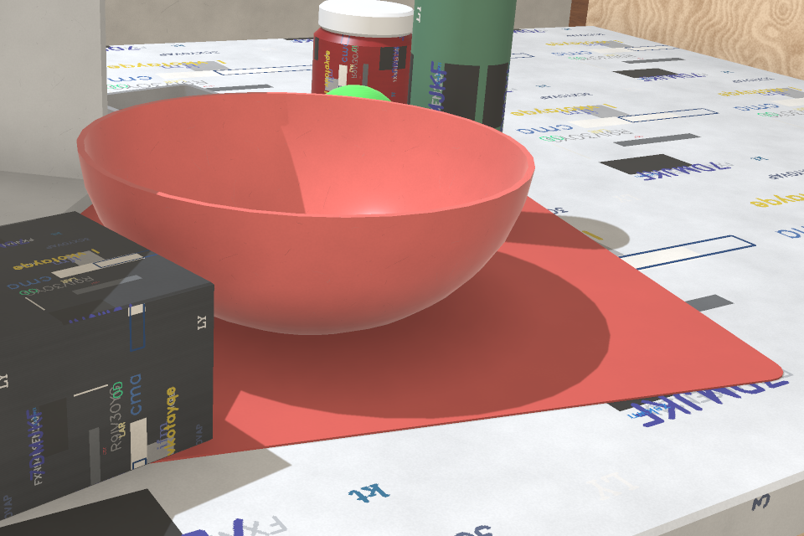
[INFO] distance camera to point x=297, y=309: 43.1 cm
[INFO] estimated depth of the bowl at x=312, y=177: 58.1 cm
[INFO] depth separation point x=94, y=359 to point x=201, y=224: 6.3 cm
[INFO] range the bowl at x=312, y=177 to point x=17, y=329: 27.1 cm
